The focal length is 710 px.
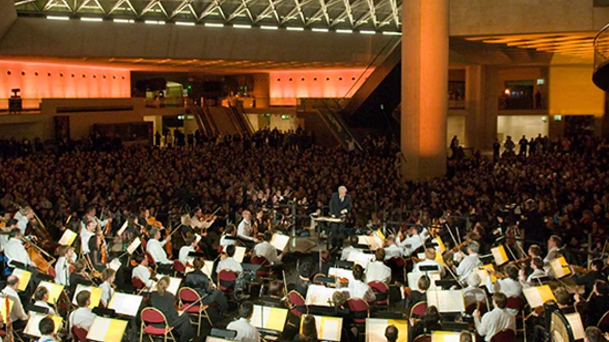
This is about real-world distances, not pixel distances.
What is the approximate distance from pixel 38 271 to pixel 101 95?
38.3 m

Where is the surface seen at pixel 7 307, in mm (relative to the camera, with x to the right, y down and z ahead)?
(-4021, 1847, 9558)

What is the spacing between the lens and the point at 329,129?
126ft

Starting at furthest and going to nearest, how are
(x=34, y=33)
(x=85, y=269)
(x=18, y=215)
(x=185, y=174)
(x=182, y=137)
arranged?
(x=182, y=137) > (x=34, y=33) > (x=185, y=174) > (x=18, y=215) > (x=85, y=269)

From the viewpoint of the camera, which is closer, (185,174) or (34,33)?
(185,174)

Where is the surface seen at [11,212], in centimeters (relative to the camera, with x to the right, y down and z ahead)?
(-705, 99, 1696)

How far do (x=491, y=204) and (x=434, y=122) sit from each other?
6.99 m

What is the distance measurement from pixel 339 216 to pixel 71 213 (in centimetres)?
673

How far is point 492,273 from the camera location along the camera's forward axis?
11.5m

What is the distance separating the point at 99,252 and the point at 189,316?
3638 millimetres

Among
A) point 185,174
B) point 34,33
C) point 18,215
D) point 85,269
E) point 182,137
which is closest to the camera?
point 85,269

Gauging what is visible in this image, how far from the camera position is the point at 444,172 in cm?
2545

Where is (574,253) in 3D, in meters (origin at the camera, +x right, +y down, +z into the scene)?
(5.38, 1.64, 14.21)

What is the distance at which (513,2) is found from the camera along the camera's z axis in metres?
23.2

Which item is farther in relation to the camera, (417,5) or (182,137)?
(182,137)

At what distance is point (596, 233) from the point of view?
49.6 feet

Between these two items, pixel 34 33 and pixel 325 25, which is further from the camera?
pixel 325 25

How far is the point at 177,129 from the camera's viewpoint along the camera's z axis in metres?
44.8

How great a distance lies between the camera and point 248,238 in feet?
48.5

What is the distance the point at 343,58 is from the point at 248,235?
3126cm

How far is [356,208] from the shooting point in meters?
18.9

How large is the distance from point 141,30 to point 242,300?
2870cm

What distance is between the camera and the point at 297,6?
44555 mm
